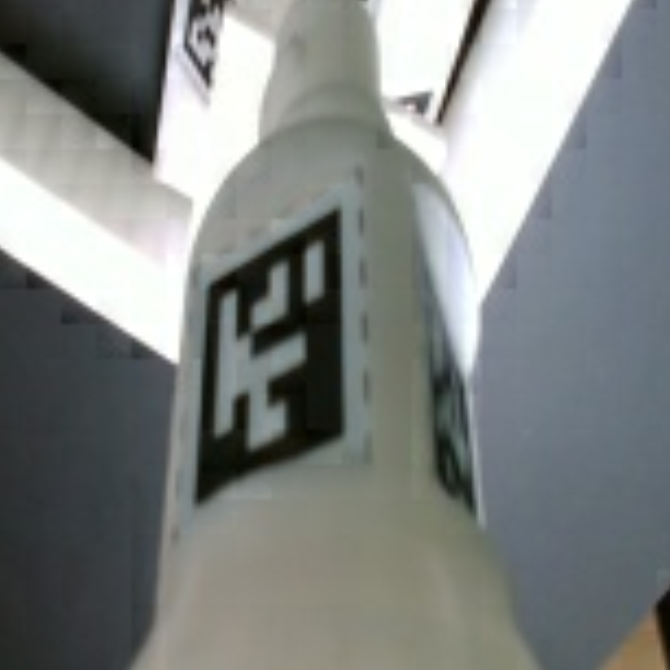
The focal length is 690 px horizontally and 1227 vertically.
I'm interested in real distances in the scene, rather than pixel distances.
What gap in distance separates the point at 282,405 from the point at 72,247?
16.6 centimetres

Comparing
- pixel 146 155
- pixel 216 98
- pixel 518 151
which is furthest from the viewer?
pixel 146 155

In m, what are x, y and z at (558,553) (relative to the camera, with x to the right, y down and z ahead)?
(0.101, 0.056, 0.324)

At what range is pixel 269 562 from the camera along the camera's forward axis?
68 millimetres

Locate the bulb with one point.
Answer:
(317, 475)

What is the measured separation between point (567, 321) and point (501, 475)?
0.051 metres

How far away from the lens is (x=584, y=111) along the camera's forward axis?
0.786 ft

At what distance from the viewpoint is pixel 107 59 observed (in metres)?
0.232

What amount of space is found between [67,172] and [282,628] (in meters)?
0.185

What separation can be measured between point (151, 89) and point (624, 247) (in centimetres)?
17.1

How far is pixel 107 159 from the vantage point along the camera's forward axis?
0.235m

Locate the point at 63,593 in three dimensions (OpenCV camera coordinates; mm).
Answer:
(-138, 74, 341)

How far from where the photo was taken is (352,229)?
8.9 centimetres

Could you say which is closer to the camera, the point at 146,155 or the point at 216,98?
the point at 216,98

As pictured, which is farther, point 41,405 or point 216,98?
point 41,405

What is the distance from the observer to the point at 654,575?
329 millimetres

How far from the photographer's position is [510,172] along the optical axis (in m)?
0.212

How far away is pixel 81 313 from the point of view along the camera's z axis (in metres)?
0.273
